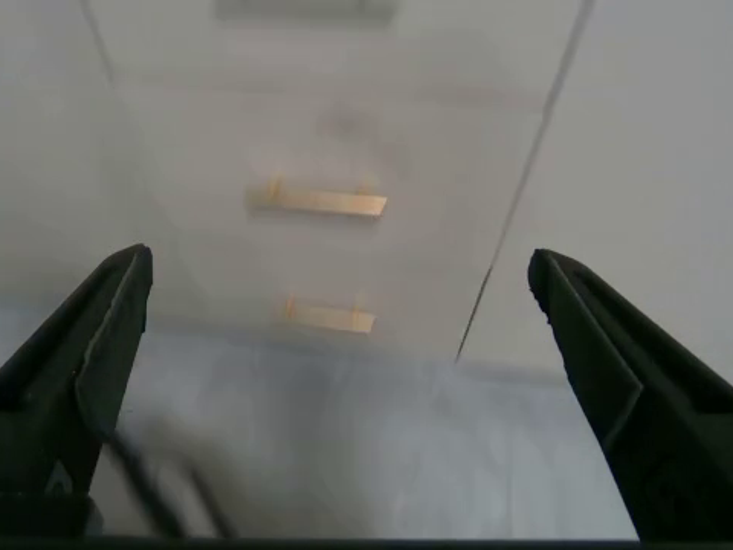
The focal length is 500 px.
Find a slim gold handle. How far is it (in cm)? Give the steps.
Location: (277, 197)
Endpoints: (253, 191), (385, 203)
Span in pixels = sqrt((385 - 253)**2 + (203 - 191)**2) = 133 px
Actual span ~ 15.3 cm
Depth = focal length * actual span / span in pixels = 500 * 15.3 / 133 = 57.5 cm
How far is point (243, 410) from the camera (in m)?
0.804
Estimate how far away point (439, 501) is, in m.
0.709
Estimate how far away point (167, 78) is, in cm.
48.1
